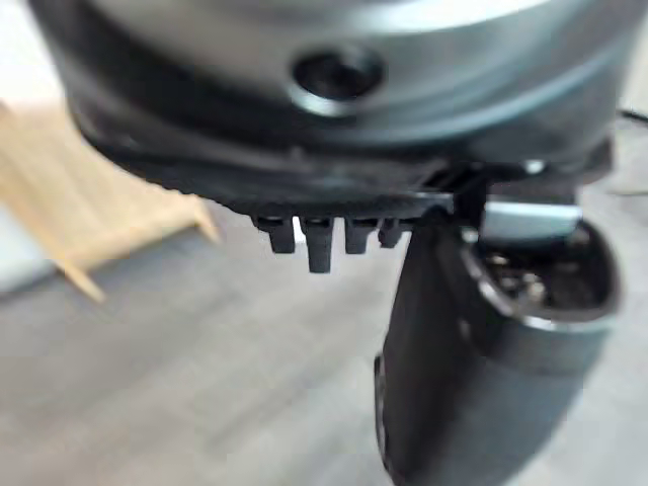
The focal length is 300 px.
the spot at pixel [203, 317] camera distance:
70 centimetres.
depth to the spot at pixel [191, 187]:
6 centimetres.
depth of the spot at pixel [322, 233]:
11 centimetres.
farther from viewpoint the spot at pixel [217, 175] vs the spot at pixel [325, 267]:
The spot at pixel [325, 267].
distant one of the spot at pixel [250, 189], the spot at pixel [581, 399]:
The spot at pixel [581, 399].
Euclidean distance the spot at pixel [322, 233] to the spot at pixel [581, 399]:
79 centimetres.
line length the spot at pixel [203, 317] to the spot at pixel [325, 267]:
65 centimetres.
